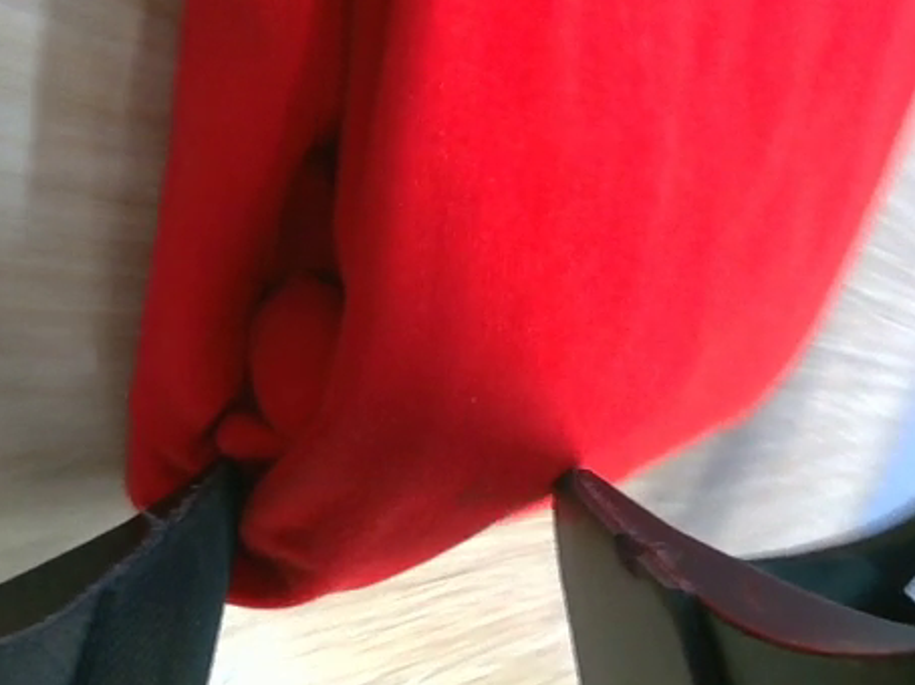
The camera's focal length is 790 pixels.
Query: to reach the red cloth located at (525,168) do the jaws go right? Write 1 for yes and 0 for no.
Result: 1
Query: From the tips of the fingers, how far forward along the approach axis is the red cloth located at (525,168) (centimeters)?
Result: Still 2.8 cm.
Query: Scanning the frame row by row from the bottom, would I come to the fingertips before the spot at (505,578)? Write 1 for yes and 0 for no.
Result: 0.
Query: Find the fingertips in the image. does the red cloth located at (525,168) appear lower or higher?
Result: In the image, the red cloth located at (525,168) appears higher than the fingertips.
